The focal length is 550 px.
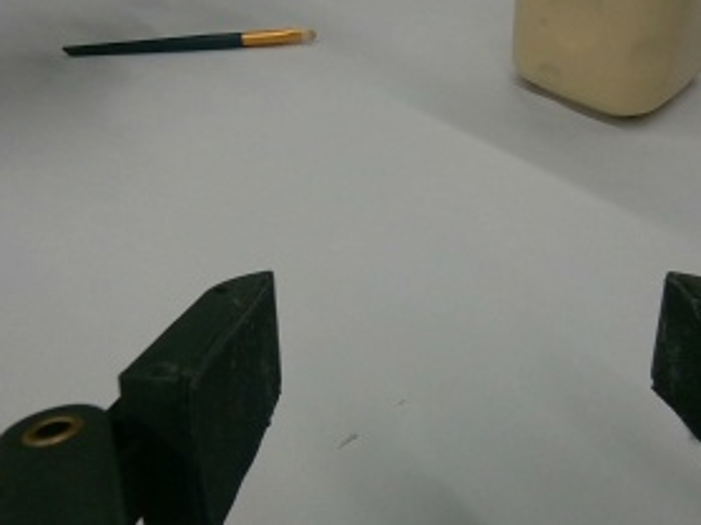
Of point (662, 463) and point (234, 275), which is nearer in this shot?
point (662, 463)

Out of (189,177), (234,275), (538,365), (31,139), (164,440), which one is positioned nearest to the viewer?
(164,440)

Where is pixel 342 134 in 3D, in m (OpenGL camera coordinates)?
(-0.003, 0.062, -0.266)

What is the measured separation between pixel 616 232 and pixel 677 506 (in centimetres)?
10.3

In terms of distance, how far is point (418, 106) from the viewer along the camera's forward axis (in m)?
0.276

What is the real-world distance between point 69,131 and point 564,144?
0.802ft

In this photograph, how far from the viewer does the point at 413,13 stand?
35.5 centimetres

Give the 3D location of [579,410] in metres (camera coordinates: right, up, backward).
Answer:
(0.067, -0.043, -0.151)

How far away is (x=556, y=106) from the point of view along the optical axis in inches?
10.31

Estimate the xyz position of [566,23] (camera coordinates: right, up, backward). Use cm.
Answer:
(9.5, 10.5, -23.1)

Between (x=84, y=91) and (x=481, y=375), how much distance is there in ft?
0.909

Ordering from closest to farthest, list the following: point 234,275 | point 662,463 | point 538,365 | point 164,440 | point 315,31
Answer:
point 164,440 < point 662,463 < point 538,365 < point 234,275 < point 315,31

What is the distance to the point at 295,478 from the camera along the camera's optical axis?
0.495 feet

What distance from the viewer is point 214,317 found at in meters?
0.082

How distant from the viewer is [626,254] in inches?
7.48

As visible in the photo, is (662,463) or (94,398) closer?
(662,463)

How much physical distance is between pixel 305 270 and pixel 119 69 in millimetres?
212

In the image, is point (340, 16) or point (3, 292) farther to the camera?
point (340, 16)

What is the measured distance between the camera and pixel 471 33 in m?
0.328

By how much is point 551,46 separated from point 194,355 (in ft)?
0.769

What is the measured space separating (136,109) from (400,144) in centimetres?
14.5

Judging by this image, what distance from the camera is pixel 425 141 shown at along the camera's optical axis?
0.834ft

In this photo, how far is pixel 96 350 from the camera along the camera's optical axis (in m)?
0.192
